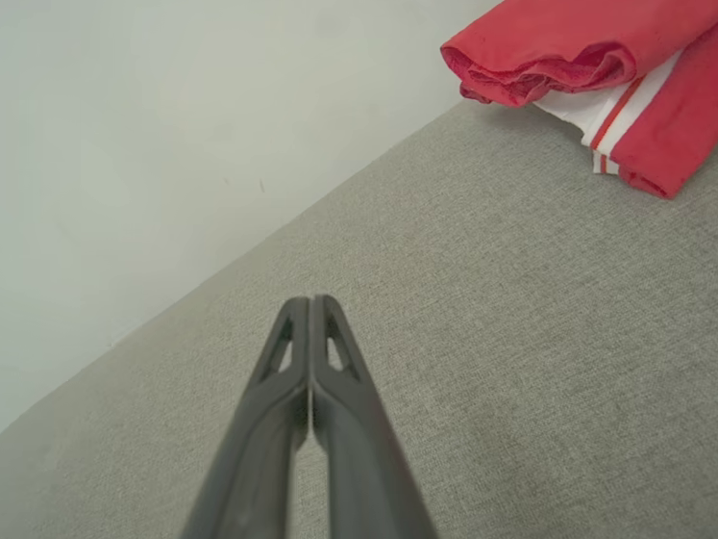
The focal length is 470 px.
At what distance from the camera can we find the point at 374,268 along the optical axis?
1.025 ft

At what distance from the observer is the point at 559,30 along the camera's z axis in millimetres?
274

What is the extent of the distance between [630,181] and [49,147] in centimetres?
66.2

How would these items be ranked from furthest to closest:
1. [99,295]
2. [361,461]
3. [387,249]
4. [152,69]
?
1. [99,295]
2. [152,69]
3. [387,249]
4. [361,461]

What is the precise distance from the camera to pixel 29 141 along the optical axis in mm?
593

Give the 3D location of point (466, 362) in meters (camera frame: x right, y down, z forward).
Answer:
(0.049, 0.043, 0.220)

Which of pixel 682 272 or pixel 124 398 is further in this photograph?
pixel 124 398

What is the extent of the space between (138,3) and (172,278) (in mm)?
366

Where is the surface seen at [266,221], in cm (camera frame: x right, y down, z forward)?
(-13.6, -7.0, 68.3)

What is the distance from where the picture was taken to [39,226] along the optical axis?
65.0cm

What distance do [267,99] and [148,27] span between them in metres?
0.16

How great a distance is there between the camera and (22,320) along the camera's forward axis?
72.1cm

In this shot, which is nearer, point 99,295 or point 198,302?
point 198,302

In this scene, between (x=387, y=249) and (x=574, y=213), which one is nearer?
(x=574, y=213)

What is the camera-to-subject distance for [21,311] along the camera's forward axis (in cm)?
71.4

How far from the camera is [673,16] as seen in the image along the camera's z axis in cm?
21.0

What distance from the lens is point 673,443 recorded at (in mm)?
157

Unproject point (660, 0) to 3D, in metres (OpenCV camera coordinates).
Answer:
(0.135, -0.121, 0.223)

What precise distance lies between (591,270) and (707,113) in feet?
0.27

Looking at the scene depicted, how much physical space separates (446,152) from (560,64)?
12.6 cm

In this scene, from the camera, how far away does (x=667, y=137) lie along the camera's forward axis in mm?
219

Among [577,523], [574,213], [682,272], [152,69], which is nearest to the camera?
[577,523]

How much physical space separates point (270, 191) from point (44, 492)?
0.44 meters
